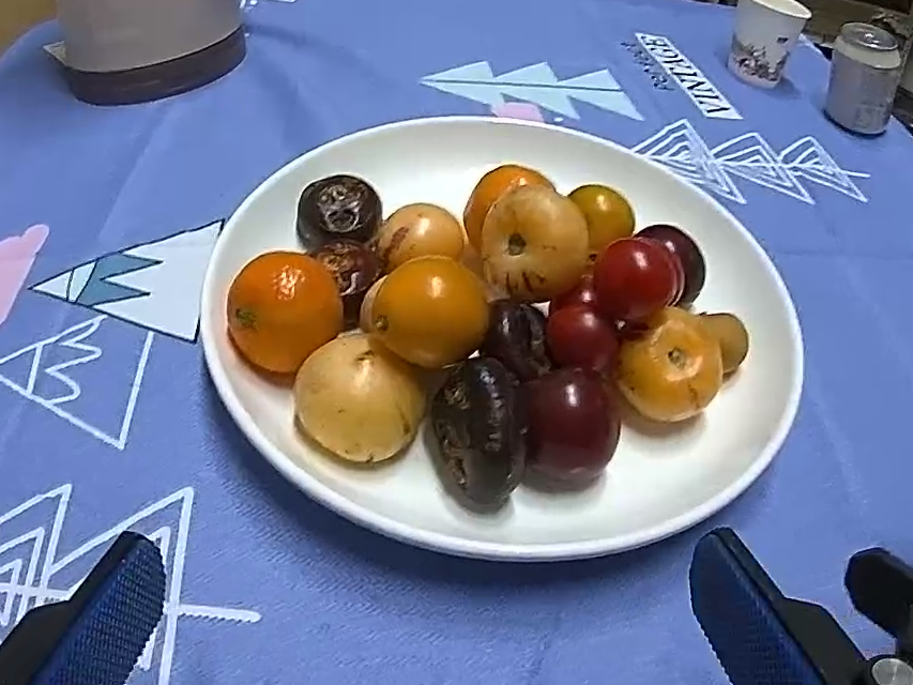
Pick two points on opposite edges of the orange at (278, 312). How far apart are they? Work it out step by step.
Actual span ~ 4.8 cm
Edges: (236, 354), (326, 266)
Span in pixels = sqrt((326 - 236)**2 + (354 - 266)**2) = 126 px
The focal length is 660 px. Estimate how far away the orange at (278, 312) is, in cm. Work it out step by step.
Distance = focal length * actual span / span in pixels = 660 * 4.8 / 126 = 25.1 cm
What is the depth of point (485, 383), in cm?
21.0
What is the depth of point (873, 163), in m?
0.446
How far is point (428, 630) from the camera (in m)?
0.204
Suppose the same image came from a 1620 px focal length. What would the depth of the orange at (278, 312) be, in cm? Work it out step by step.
Distance = focal length * actual span / span in pixels = 1620 * 4.8 / 126 = 61.7 cm
